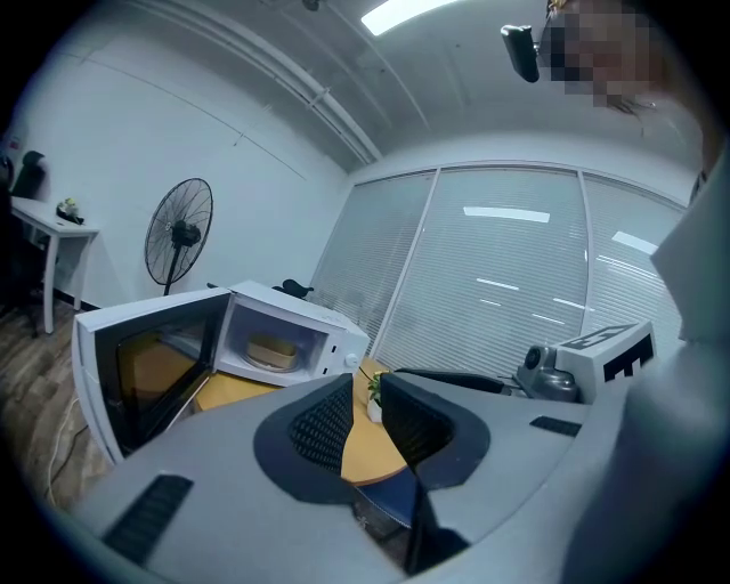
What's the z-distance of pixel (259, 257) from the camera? 62.2 in
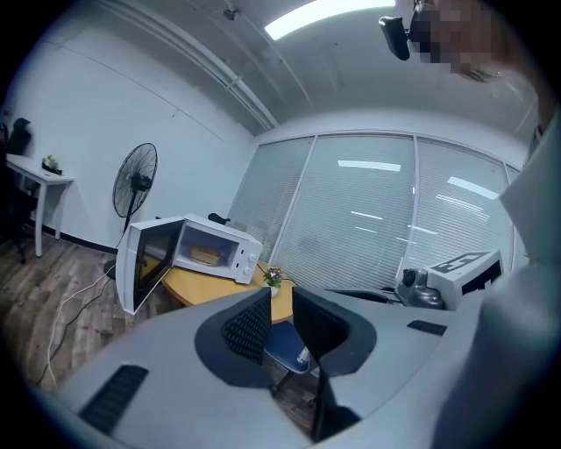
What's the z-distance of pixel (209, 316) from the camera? 2.3 in
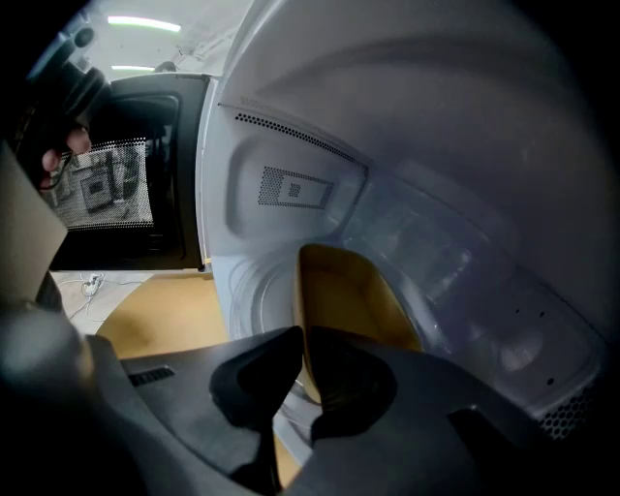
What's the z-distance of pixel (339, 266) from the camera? 7.3 in
